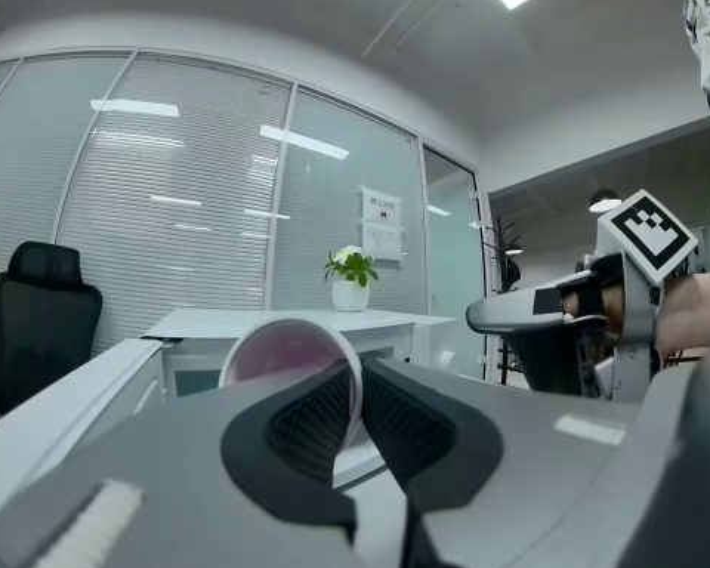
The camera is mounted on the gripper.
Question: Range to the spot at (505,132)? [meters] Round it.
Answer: 1.88 m

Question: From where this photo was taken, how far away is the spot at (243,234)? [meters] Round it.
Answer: 0.97 m

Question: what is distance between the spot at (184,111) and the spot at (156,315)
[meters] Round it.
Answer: 1.02 m

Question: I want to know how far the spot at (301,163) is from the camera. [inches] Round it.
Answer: 44 in

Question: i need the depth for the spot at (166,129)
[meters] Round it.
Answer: 0.74 m

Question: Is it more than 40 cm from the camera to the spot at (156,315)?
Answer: yes

